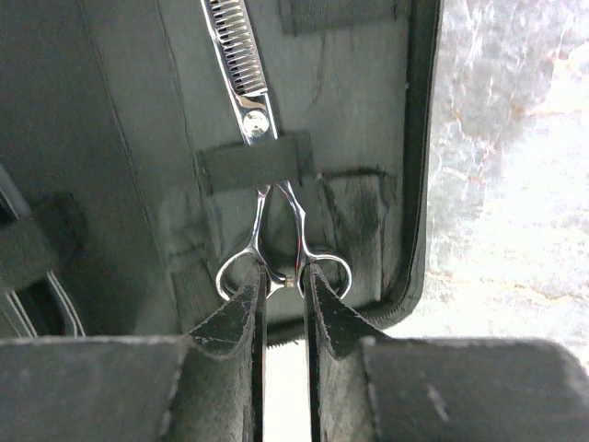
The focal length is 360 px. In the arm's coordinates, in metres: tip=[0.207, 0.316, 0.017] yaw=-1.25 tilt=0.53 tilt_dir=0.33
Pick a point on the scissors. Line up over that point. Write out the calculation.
Scissors: pixel (227, 20)
Where the gripper would land: (288, 267)
Error right in the image ≈ -0.019 m
Error up in the image ≈ 0.093 m
Image right, in the arm's axes = (cos(yaw), sin(yaw)) = (cos(-1.25), sin(-1.25)) = (0.315, -0.949)
Image up, in the arm's axes = (-sin(yaw), cos(yaw)) = (0.949, 0.315)
Move = error right × image right + error up × image up = -0.019 × (0.315, -0.949) + 0.093 × (0.949, 0.315) = (0.082, 0.047) m
Target = tip + move = (0.207, 0.316) + (0.082, 0.047) = (0.289, 0.363) m
Distance to move = √(0.082² + 0.047²) = 0.095 m
Lined up before moving (within 0.02 m)? 0.095 ≥ 0.02, so no
